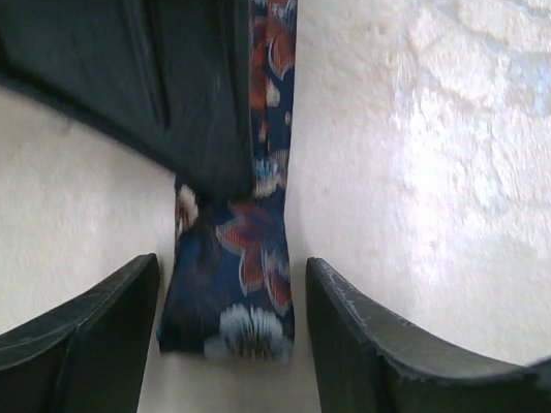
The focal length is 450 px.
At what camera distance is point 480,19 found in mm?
168

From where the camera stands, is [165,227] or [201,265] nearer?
[201,265]

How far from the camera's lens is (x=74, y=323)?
0.088m

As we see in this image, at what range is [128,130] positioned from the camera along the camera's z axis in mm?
114

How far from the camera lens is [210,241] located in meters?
0.128

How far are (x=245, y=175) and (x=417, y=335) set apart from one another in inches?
2.60

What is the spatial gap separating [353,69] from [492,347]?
4.28 inches

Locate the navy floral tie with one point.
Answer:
(233, 275)

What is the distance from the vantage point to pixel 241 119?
0.119 meters

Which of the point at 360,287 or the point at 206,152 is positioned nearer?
the point at 206,152

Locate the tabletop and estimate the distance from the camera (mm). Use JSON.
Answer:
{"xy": [481, 151], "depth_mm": 163}

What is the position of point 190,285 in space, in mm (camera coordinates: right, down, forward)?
(-24, 22, 124)

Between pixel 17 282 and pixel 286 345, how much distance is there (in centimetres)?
9.9

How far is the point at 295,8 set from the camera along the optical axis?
161 mm

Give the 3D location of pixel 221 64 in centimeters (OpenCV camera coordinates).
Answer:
(-1.3, -3.5, 10.8)

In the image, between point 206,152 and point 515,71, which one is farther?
point 515,71

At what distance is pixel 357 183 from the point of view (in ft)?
0.525

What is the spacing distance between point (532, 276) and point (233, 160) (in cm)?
11.3

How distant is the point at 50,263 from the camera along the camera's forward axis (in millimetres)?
153
